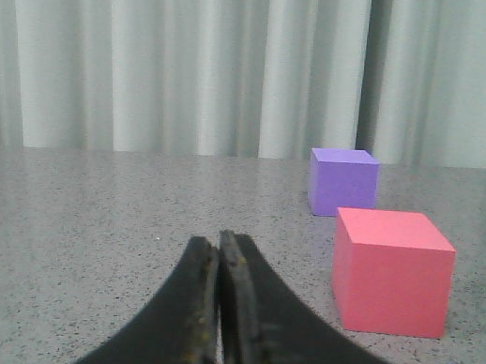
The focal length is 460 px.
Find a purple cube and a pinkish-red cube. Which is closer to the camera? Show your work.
Purple cube: at (343, 181), depth ~ 47.4 cm
Pinkish-red cube: at (392, 271), depth ~ 28.0 cm
Comparison: 28.0 < 47.4
Answer: pinkish-red cube
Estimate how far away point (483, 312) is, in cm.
31.8
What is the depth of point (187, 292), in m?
0.089
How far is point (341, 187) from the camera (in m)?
0.476
